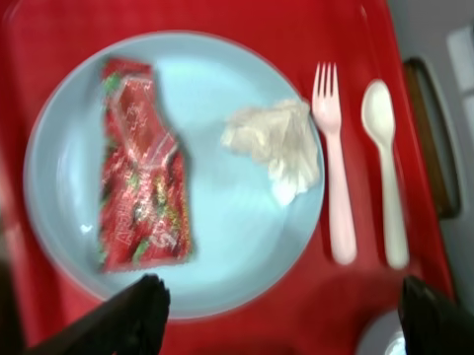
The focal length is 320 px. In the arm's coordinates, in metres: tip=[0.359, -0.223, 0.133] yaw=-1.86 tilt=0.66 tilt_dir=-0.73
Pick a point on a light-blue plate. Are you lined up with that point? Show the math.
Light-blue plate: pixel (251, 233)
Going straight down, the gripper lands at: (220, 250)
Offset right in the image ~ 0.022 m
Offset up in the image ~ 0.012 m
Image right, in the arm's axes = (cos(yaw), sin(yaw)) = (cos(-1.86), sin(-1.86)) = (-0.285, -0.958)
Image up, in the arm's axes = (-sin(yaw), cos(yaw)) = (0.958, -0.285)
Move = offset right * image right + offset up * image up = 0.022 * (-0.285, -0.958) + 0.012 * (0.958, -0.285) = (0.005, -0.024) m
Goal = tip + move = (0.359, -0.223) + (0.005, -0.024) = (0.364, -0.247) m
Length of the move = sqrt(0.005**2 + (-0.024)**2) = 0.025 m
Lined up (within 0.02 m)? 0.025 >= 0.02, so no
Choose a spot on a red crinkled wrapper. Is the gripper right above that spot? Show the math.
Red crinkled wrapper: pixel (143, 216)
Going straight down, the gripper lands at: (220, 250)
Offset right in the image ~ -0.051 m
Offset up in the image ~ 0.023 m
Image right, in the arm's axes = (cos(yaw), sin(yaw)) = (cos(-1.86), sin(-1.86)) = (-0.285, -0.958)
Image up, in the arm's axes = (-sin(yaw), cos(yaw)) = (0.958, -0.285)
Move = offset right * image right + offset up * image up = -0.051 * (-0.285, -0.958) + 0.023 * (0.958, -0.285) = (0.037, 0.042) m
Goal = tip + move = (0.359, -0.223) + (0.037, 0.042) = (0.396, -0.181) m
Length of the move = sqrt(0.037**2 + 0.042**2) = 0.056 m
Lined up (within 0.02 m)? 0.056 >= 0.02, so no
